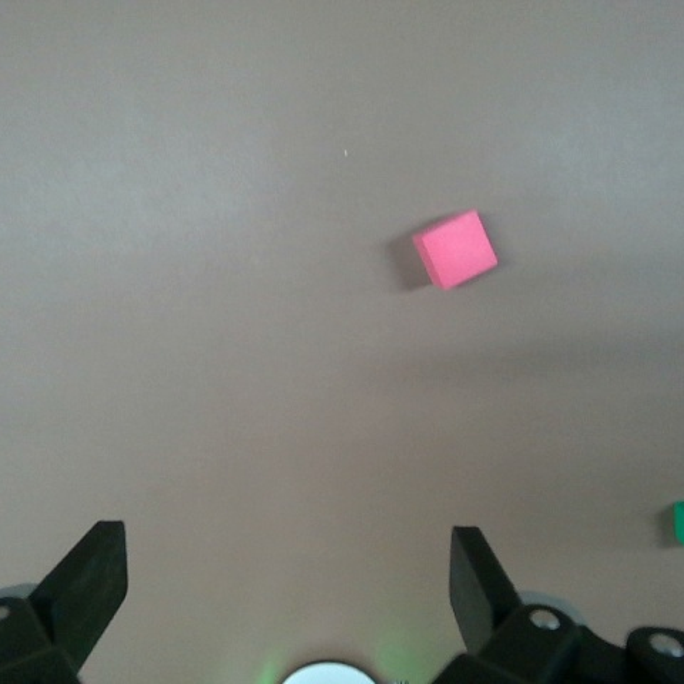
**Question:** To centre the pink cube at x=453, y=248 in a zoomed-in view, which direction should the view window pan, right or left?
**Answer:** Right.

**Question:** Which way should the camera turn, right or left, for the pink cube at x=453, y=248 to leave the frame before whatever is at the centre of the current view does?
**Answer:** Left.

